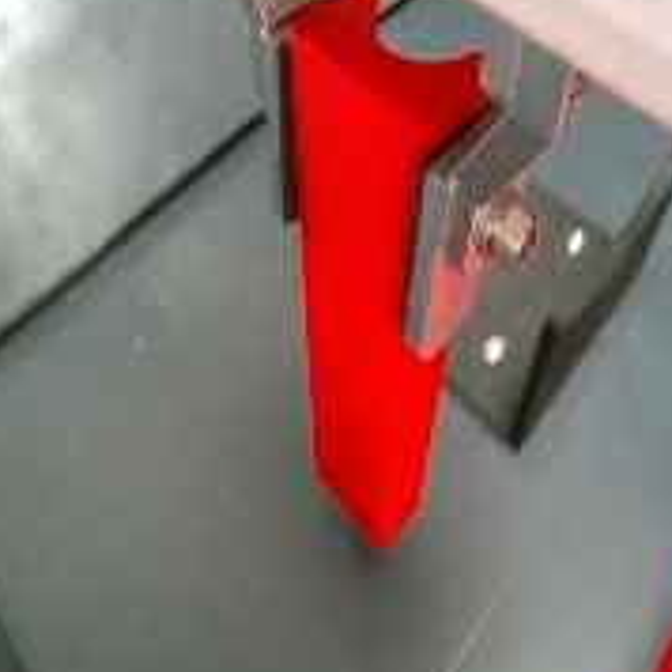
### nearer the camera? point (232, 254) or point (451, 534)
point (451, 534)

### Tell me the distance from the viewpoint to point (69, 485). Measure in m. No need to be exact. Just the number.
0.28

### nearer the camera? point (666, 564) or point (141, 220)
point (666, 564)

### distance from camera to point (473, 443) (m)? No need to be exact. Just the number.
0.28

